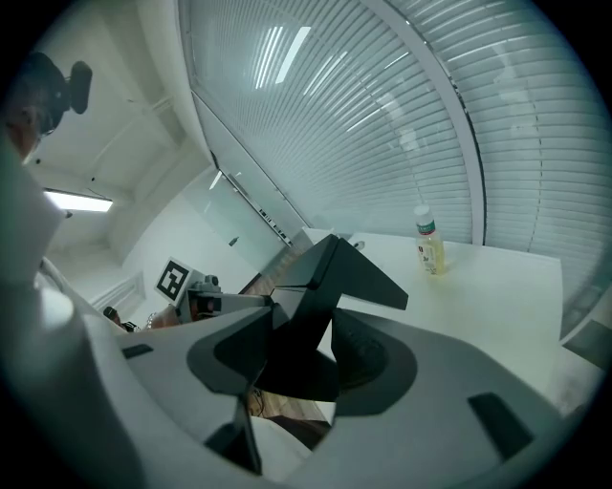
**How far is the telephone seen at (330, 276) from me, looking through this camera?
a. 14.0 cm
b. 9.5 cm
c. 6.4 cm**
b.

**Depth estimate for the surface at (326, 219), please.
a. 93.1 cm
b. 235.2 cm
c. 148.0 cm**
a.

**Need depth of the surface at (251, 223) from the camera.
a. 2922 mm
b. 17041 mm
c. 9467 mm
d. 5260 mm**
a.

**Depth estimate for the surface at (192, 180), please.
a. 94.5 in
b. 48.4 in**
a.

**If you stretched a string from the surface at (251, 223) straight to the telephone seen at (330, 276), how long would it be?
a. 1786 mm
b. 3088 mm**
b.

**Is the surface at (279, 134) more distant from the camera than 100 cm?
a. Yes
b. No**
b.

